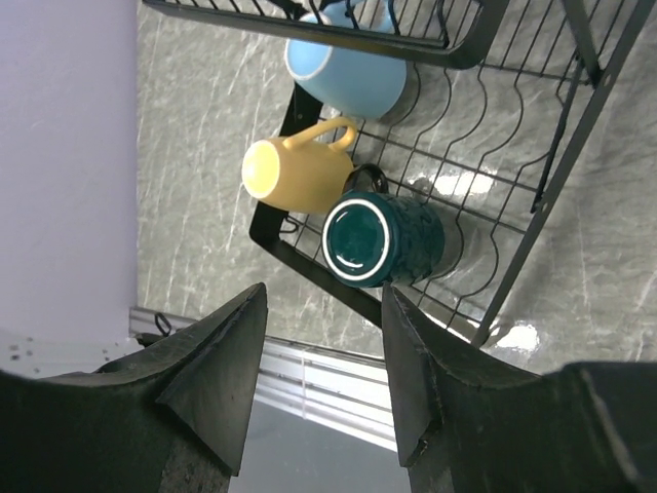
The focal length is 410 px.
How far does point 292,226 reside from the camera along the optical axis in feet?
1.73

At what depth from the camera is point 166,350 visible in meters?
0.08

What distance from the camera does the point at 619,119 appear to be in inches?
12.46

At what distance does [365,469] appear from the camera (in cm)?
46.6

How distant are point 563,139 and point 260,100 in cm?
41.1

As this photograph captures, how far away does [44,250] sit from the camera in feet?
2.35

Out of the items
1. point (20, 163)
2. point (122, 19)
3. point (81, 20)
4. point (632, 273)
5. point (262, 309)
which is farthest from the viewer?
point (122, 19)

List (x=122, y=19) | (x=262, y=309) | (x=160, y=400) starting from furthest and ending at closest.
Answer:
(x=122, y=19)
(x=262, y=309)
(x=160, y=400)

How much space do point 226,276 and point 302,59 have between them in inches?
15.12

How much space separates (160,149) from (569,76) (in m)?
0.68

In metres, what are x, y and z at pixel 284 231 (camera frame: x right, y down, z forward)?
(-0.066, -0.016, 0.517)

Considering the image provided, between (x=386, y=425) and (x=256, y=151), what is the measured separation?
32.8cm

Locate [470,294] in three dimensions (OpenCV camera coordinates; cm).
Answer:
(12.4, 4.6, 37.2)

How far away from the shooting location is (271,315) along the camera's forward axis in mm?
572

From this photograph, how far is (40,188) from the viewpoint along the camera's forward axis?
0.71m

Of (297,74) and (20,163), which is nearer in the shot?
(297,74)

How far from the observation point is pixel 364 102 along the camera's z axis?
0.39m

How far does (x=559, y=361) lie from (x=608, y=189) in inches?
5.86

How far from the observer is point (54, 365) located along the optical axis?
1.354 feet

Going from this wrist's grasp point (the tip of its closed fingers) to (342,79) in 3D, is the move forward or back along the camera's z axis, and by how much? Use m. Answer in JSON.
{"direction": "forward", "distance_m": 0.207}

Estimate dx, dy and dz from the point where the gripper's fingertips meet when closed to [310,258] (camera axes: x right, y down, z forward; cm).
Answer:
(-2.6, -0.2, 33.9)

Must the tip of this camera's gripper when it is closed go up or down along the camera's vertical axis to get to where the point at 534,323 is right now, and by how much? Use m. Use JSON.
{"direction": "down", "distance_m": 0.052}

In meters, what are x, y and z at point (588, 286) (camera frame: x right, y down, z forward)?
(0.208, 0.034, 0.330)

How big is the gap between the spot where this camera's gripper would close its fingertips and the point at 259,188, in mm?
262

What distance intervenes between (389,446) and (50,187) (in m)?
0.72

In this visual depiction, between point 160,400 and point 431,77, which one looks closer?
point 160,400

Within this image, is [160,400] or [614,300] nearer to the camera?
[160,400]
